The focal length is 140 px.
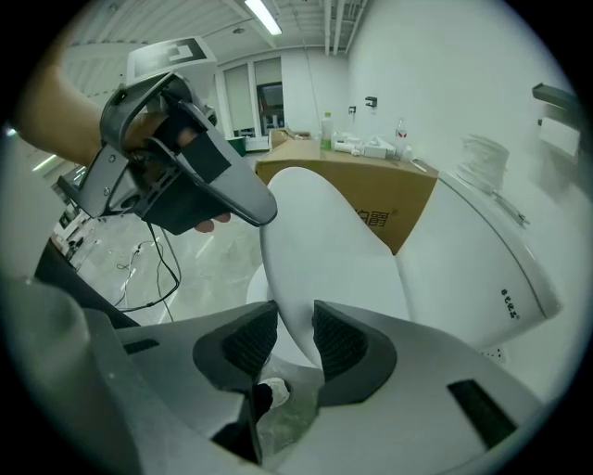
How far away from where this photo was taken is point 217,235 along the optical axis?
1.139 metres

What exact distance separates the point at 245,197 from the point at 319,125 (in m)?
3.883

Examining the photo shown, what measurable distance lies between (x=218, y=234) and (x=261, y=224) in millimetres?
1234

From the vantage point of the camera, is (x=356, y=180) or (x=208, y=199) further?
(x=356, y=180)

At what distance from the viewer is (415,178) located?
40.8 cm

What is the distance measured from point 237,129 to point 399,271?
485.8 centimetres

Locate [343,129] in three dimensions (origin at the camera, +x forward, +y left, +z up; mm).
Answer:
(2814, -1135, 2509)

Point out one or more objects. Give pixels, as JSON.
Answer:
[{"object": "lid", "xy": [324, 250]}]

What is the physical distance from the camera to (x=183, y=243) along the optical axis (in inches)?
41.89

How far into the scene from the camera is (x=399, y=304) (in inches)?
10.61

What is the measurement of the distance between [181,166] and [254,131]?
454.4cm

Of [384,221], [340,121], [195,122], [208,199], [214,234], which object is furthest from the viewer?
[340,121]

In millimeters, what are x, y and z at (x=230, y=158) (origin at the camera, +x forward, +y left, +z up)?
(79, 43, 49)

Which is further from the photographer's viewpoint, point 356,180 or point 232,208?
point 356,180

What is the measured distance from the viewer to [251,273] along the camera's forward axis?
2.805 ft

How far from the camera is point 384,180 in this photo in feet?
1.470

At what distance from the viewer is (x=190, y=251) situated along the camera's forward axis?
3.256 feet

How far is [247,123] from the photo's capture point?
3.260 m
